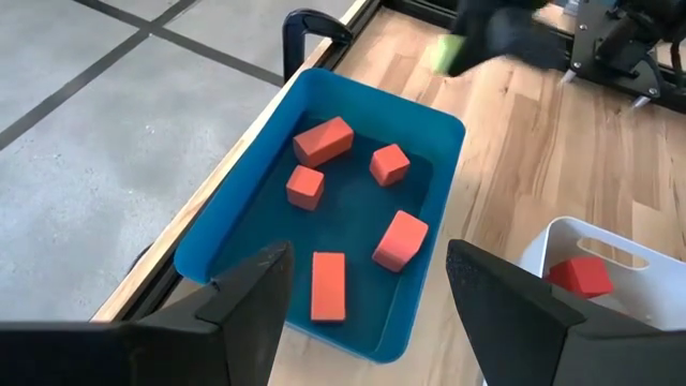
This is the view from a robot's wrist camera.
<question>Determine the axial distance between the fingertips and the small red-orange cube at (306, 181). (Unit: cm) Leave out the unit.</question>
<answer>22.9</answer>
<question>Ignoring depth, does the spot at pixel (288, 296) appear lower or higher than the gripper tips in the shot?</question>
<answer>lower</answer>
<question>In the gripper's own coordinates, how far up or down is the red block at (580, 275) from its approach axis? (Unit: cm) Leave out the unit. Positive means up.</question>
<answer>-10.4</answer>
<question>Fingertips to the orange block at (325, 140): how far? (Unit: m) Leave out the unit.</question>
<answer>0.274</answer>
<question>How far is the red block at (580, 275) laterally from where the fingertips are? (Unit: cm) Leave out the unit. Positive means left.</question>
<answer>-18.5</answer>
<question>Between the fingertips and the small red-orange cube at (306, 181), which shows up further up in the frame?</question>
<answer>the small red-orange cube at (306, 181)</answer>
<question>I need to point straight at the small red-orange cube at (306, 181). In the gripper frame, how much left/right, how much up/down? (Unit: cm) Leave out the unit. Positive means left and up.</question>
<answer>(5.0, -4.8)</answer>
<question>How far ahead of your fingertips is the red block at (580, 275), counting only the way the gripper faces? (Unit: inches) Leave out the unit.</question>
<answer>6.0</answer>
